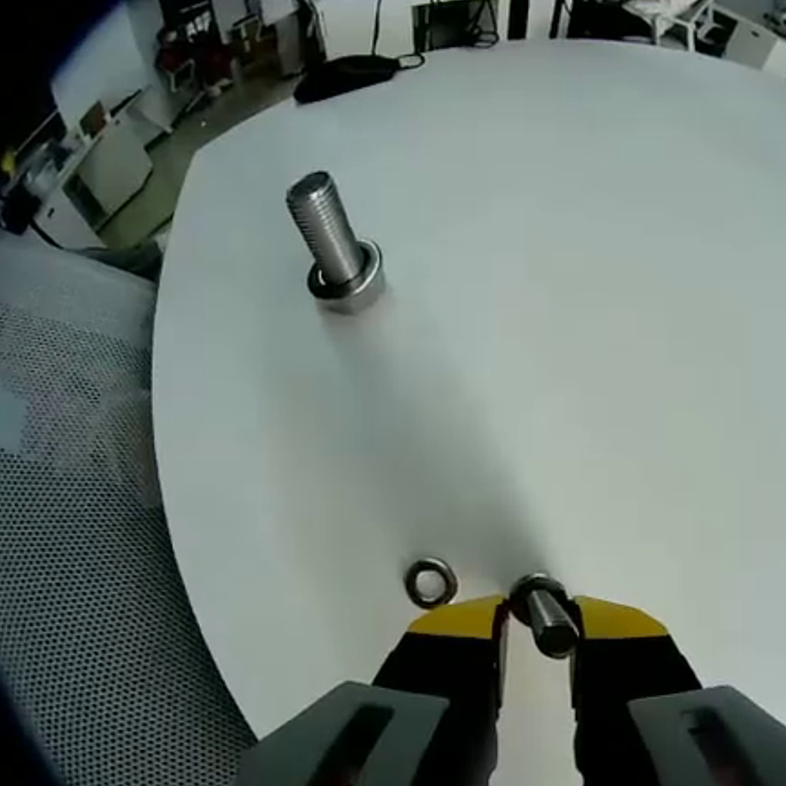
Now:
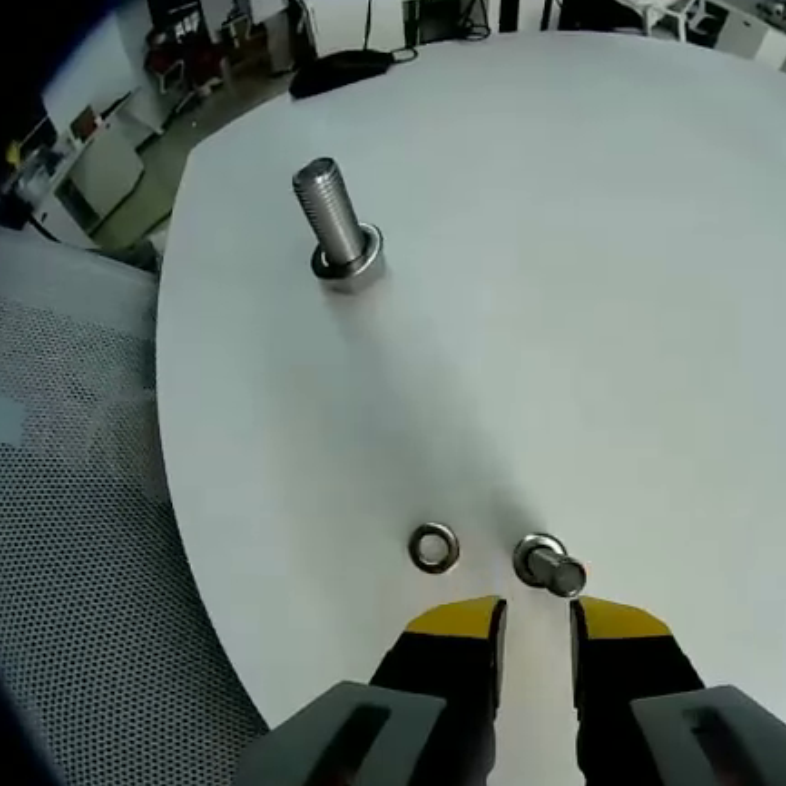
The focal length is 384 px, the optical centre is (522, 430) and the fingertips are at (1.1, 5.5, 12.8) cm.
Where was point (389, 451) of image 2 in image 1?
[386, 477]
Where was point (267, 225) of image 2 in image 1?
[266, 235]
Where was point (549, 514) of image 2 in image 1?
[552, 524]
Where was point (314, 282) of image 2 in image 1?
[311, 301]
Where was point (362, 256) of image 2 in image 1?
[360, 275]
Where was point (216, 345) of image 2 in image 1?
[213, 361]
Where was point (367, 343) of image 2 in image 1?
[366, 363]
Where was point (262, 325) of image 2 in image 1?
[258, 343]
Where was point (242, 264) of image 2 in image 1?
[240, 277]
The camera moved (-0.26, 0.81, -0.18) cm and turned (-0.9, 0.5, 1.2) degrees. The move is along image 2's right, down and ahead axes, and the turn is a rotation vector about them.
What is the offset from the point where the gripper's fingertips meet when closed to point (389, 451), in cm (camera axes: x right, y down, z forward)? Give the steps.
Same point in image 1: (386, 477)
Lens distortion: too large to triangulate
Depth ≈ 14.5 cm
Right of the camera ≈ -5.2 cm
Down from the camera ≈ 0.8 cm
From the fingertips = (right, down, depth) − fingertips = (-5.2, 0.8, 14.5) − (1.1, 5.5, 12.8) = (-6.3, -4.7, 1.7) cm
Between the fingers? no
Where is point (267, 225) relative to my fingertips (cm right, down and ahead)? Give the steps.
Same point in image 1: (266, 235)
Lens distortion: too large to triangulate
Depth ≈ 17.4 cm
Right of the camera ≈ -15.8 cm
Down from the camera ≈ -12.7 cm
From the fingertips = (right, down, depth) − fingertips = (-15.8, -12.7, 17.4) − (1.1, 5.5, 12.8) = (-16.9, -18.2, 4.6) cm
Between the fingers? no
